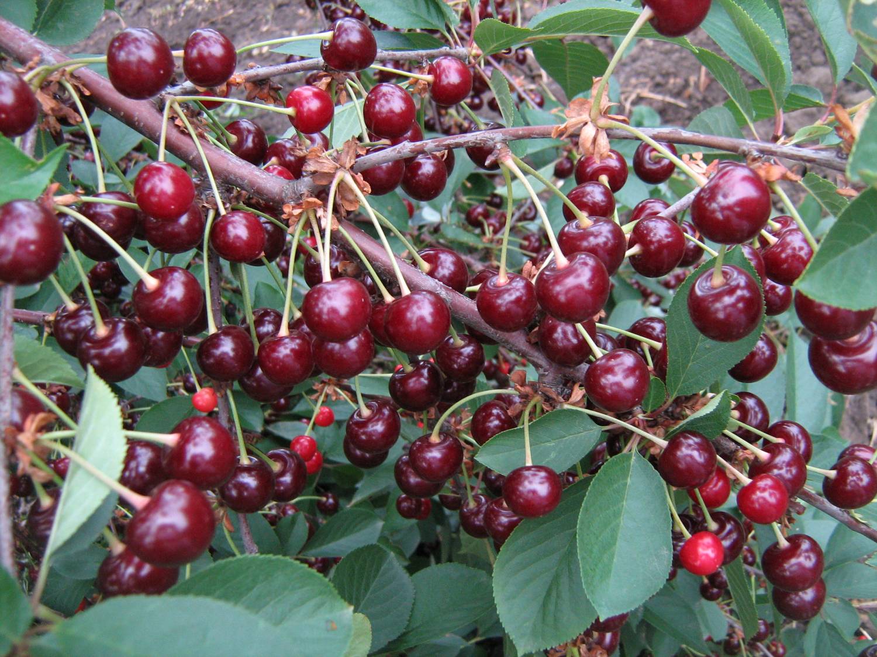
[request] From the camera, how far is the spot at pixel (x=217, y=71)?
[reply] 0.251 meters
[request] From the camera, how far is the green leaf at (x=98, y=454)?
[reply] 0.181 meters
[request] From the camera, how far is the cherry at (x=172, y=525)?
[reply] 0.178 meters
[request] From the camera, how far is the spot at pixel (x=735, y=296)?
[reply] 0.209 meters
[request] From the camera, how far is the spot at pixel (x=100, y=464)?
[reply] 0.180 meters
